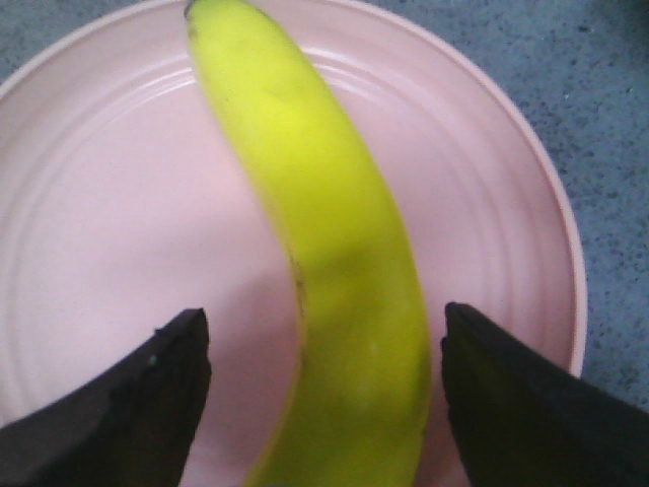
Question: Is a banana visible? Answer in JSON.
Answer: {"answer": true}

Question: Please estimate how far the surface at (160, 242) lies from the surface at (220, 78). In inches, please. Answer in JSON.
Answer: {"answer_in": 2.3}

